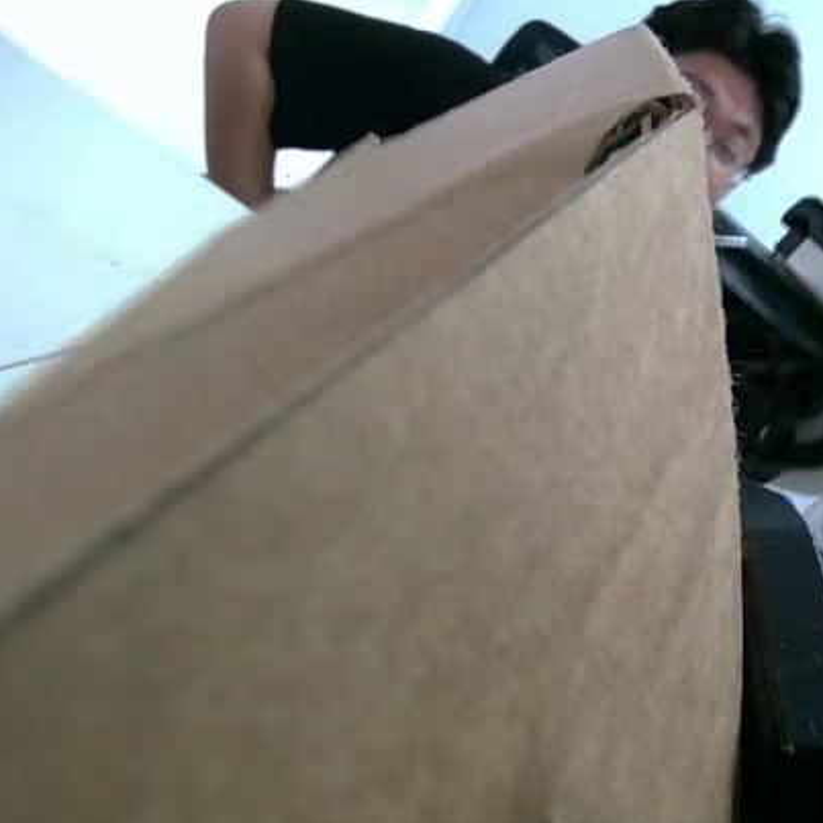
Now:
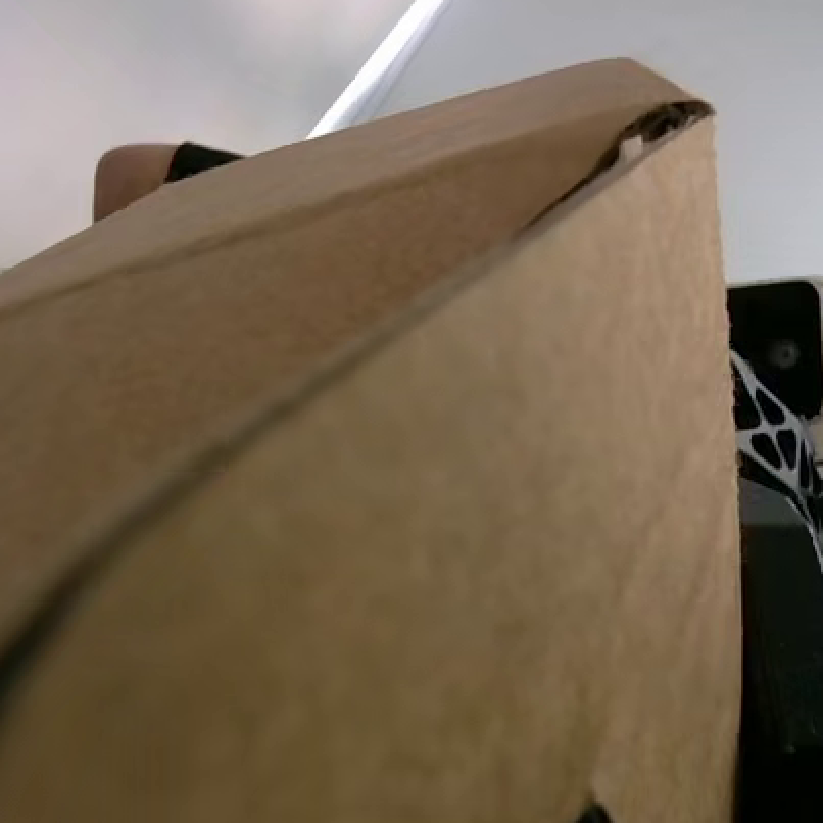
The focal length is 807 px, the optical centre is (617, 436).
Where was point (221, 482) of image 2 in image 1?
on the gripper
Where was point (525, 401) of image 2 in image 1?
moved
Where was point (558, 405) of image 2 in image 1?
moved
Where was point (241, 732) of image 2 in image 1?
on the gripper
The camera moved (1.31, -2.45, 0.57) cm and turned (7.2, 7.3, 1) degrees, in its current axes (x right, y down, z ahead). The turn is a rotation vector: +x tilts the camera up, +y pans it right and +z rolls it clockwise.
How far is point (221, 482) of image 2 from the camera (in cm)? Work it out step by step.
Same point in image 1: it moves with the camera, so can't triangulate
Estimated depth ~ 3.8 cm
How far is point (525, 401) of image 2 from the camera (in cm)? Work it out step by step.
Same point in image 1: it moved, so can't triangulate
Estimated depth ~ 5.1 cm
